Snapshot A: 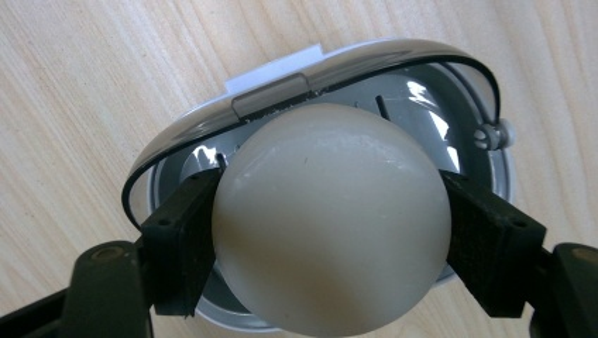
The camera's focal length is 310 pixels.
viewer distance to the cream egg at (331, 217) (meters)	0.075
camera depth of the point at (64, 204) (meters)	0.160
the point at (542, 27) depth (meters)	0.132
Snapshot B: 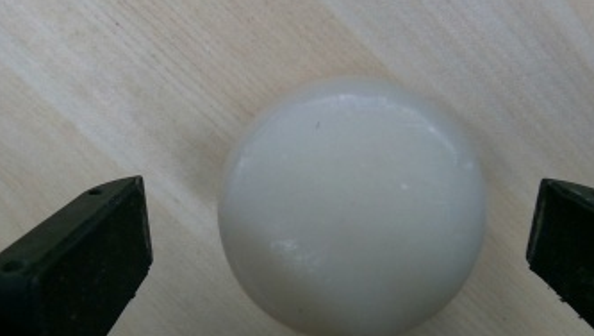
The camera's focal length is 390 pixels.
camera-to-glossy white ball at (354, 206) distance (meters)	0.091
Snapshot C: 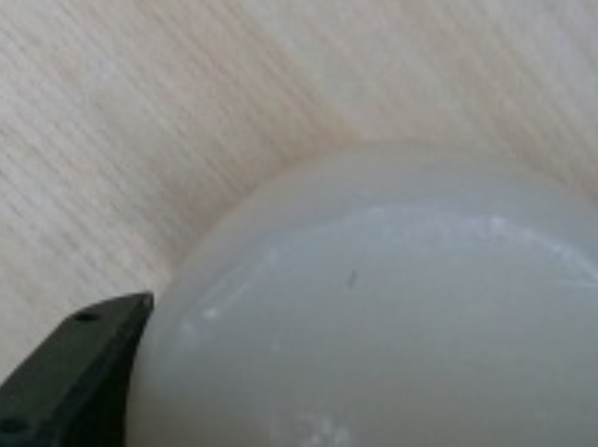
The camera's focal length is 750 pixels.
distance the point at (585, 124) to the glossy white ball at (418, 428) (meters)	0.068
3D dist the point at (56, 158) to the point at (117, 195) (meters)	0.011
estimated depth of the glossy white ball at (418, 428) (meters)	0.073
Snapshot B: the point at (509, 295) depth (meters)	0.126
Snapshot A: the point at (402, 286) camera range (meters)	0.081
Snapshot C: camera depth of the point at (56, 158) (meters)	0.123
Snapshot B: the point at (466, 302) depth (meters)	0.127
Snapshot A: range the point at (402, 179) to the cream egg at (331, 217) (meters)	0.019
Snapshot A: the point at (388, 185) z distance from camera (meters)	0.074
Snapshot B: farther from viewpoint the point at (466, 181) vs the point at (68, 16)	point at (68, 16)
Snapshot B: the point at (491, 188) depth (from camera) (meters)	0.121
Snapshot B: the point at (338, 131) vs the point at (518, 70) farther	point at (518, 70)
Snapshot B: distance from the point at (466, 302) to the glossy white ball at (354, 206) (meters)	0.066
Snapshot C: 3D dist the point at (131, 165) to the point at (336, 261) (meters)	0.061
